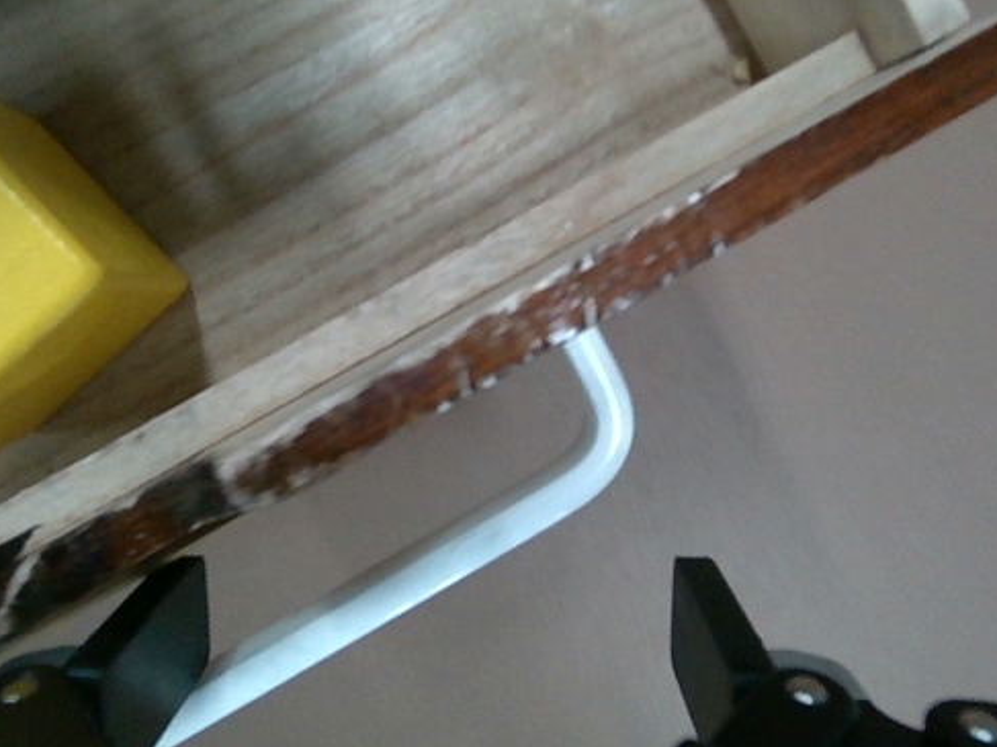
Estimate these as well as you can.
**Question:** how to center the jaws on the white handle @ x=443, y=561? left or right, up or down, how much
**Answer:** right: 0.2 cm, up: 1.4 cm

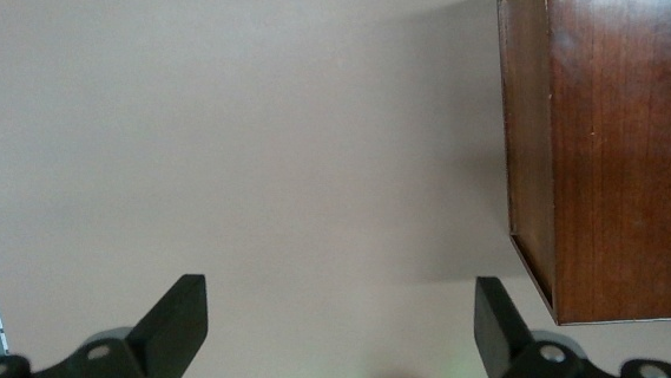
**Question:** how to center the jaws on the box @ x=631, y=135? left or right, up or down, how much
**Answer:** right: 24.7 cm, up: 3.4 cm

